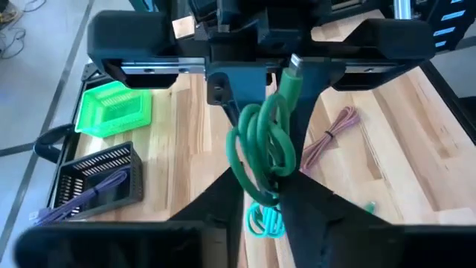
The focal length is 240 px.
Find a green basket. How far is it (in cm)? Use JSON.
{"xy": [116, 106], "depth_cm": 57.3}
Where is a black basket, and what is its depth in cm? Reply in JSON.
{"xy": [83, 172], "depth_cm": 47.7}
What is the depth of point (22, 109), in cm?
214.0
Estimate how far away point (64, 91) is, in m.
2.12
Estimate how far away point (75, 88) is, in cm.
210.3
